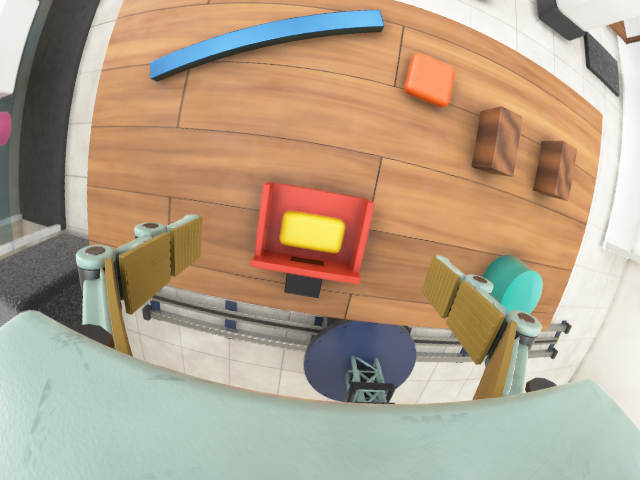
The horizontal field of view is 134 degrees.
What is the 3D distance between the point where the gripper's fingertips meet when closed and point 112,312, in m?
0.148

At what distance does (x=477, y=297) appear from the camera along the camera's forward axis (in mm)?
134

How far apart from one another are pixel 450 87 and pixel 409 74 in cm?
6.4

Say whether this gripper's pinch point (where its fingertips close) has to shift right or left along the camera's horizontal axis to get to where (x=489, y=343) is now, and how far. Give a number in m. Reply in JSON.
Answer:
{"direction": "right", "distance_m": 0.091}

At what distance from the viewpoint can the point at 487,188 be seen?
0.387 m

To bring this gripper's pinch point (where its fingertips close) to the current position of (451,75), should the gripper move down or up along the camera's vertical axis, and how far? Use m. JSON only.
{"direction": "up", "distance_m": 0.251}

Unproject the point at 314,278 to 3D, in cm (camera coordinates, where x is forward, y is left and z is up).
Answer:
(38.4, 0.8, -5.5)

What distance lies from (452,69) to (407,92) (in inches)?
3.29

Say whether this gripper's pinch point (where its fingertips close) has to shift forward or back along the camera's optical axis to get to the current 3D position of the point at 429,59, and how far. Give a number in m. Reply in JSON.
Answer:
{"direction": "forward", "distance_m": 0.109}

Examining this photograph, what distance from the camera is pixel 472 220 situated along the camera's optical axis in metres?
0.402

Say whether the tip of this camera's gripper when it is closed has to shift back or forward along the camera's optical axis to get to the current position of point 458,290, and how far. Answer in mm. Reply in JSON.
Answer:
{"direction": "back", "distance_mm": 45}

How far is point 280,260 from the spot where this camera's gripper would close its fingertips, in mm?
181

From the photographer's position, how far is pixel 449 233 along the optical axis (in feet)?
1.339

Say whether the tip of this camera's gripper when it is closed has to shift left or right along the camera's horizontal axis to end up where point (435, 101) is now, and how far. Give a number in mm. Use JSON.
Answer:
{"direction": "right", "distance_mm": 168}

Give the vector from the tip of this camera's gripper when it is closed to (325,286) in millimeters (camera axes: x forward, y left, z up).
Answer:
(232, -12, -62)

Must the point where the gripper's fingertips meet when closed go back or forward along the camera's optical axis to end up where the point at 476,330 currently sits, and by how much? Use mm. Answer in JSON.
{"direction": "back", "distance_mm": 72}

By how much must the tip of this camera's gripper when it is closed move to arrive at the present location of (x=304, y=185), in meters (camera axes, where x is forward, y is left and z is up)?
(0.187, 0.019, 0.090)

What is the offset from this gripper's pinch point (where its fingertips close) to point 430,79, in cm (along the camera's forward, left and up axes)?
(11.8, -15.9, 23.9)

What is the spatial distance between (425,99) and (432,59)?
0.212 feet

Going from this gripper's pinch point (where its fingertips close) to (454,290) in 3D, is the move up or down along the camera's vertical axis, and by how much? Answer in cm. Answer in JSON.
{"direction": "down", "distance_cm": 2.1}
